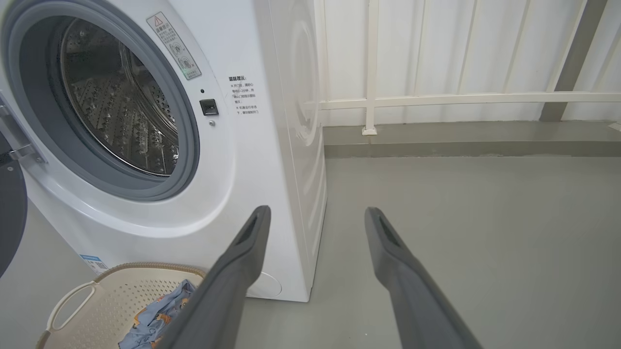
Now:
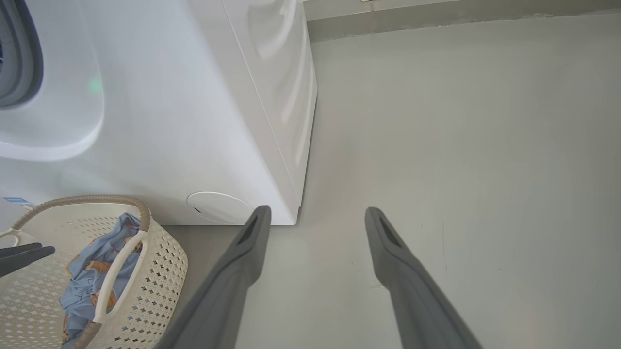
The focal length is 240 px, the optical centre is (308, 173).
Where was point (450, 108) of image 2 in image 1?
[425, 222]
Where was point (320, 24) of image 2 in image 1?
[333, 148]
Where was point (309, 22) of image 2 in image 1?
[325, 146]
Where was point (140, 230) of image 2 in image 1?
hidden
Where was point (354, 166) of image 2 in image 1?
[352, 261]
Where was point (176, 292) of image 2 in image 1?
out of view
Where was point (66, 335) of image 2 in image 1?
out of view
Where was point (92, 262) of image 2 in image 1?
[160, 315]
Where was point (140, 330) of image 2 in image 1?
out of view
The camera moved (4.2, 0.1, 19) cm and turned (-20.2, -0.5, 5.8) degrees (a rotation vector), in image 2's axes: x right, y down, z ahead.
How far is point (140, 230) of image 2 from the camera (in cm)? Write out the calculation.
In image 1: hidden, so can't triangulate
Estimated depth ≈ 29.6 cm
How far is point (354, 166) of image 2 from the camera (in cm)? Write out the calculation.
In image 1: (352, 261)
Lens distortion: small
Without the rotation = (352, 261) rotated by (20.2, 0.5, -5.8) degrees = (356, 168)
Parallax in x = 356 - 354 = 2 px, too small to triangulate
Estimated depth ≈ 46.7 cm
